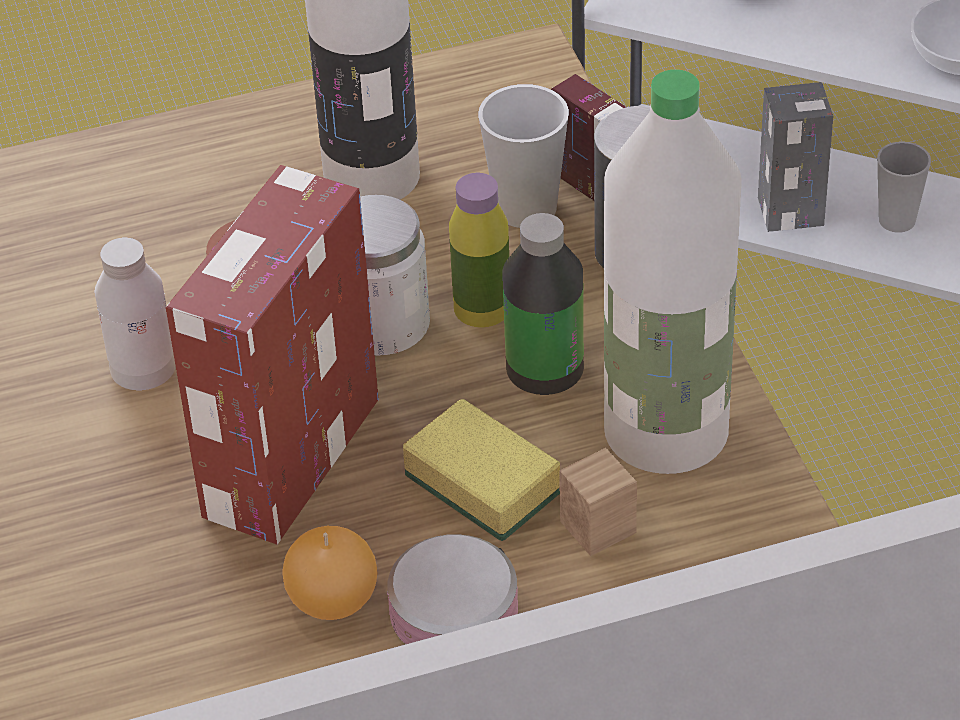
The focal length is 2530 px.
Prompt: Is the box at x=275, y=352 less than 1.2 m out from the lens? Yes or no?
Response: No.

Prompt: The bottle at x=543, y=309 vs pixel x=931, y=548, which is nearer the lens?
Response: Pixel x=931, y=548.

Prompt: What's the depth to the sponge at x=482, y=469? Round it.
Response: 1.7 m.

